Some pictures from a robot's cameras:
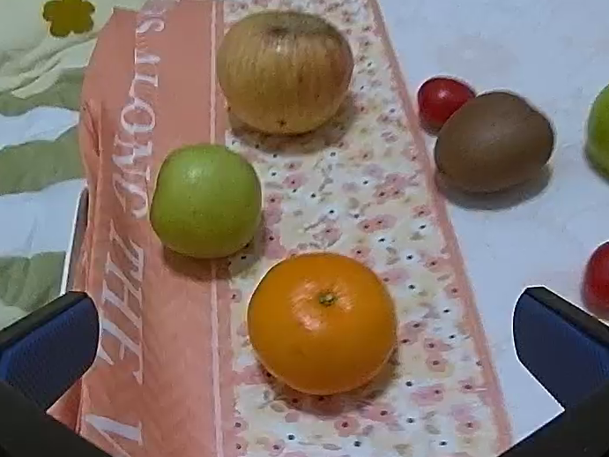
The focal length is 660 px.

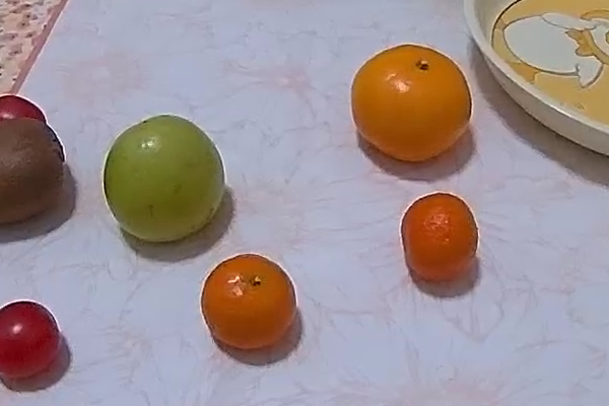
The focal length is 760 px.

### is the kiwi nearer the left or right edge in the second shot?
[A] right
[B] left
[B] left

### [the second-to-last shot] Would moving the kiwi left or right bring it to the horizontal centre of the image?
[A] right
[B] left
[B] left

